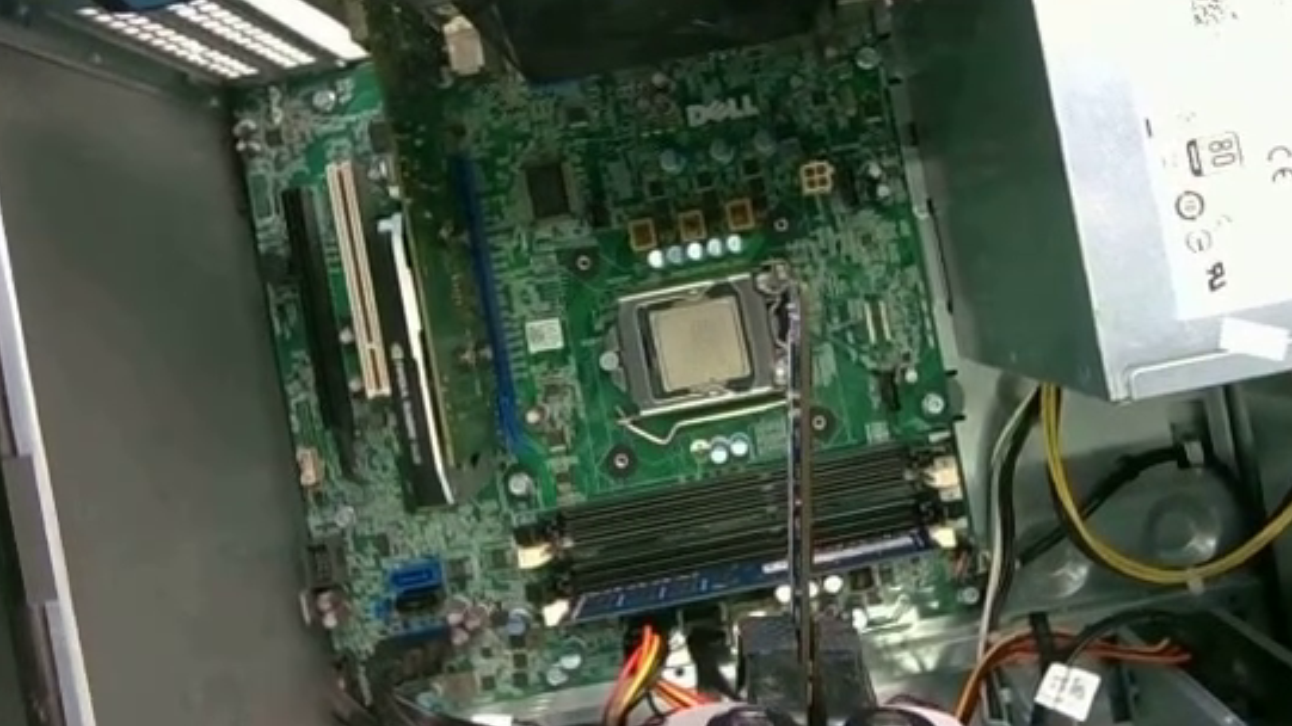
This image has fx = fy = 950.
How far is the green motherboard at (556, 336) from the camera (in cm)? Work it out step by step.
Actual span ≈ 24.2 cm
Edges: (284, 380), (926, 278)
Apparent span = sqrt((926 - 284)^2 + (380 - 278)^2) = 650 px
Depth = focal length * actual span / apparent span = 950 * 24.2 / 650 = 35.4 cm
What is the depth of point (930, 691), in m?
0.358
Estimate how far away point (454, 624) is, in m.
0.340
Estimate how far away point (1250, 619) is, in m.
0.353
